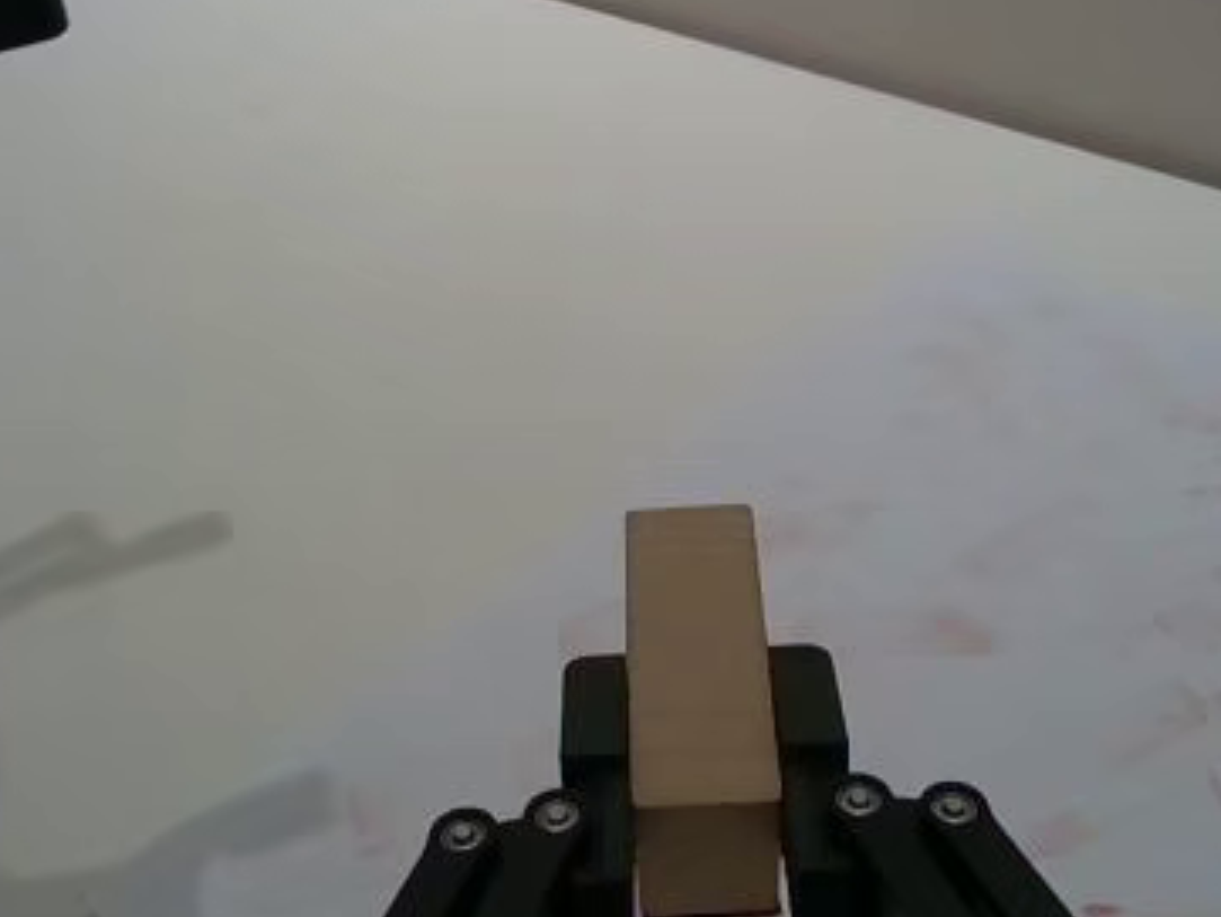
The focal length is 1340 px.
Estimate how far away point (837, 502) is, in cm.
32.2
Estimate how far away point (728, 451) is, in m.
0.34
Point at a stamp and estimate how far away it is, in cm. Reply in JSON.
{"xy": [701, 685], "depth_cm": 16.8}
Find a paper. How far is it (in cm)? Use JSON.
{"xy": [1209, 556], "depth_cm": 30.7}
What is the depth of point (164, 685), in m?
0.28
